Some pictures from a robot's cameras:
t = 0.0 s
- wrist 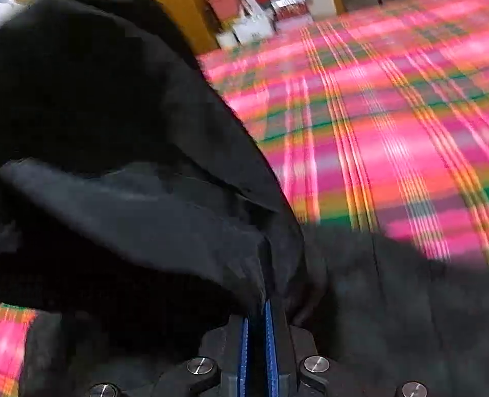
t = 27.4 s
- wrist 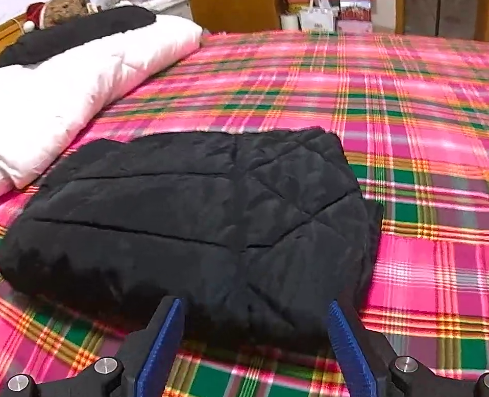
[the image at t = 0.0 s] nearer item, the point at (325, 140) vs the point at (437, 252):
point at (437, 252)
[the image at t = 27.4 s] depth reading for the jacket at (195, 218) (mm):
293
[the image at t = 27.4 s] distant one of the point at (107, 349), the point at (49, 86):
point at (49, 86)
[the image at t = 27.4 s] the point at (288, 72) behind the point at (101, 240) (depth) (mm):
503
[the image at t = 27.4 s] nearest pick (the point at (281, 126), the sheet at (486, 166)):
sheet at (486, 166)
